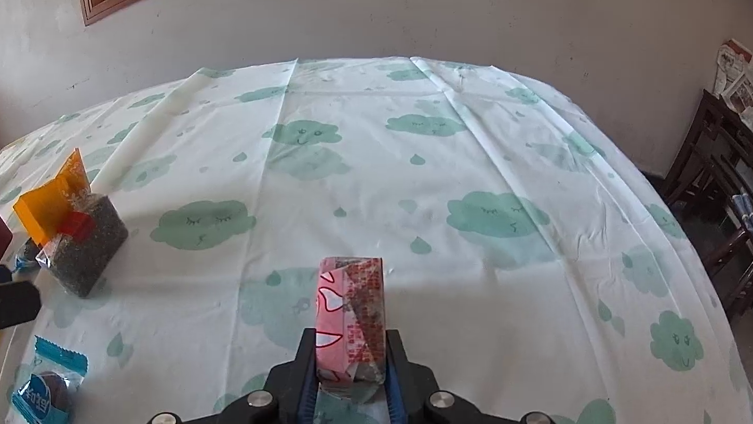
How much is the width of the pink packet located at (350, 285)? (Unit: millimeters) I'd put it at 23 mm.
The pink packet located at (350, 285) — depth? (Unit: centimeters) The pink packet located at (350, 285) sits about 11.2 cm away.
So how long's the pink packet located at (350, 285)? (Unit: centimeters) Approximately 5.0 cm.
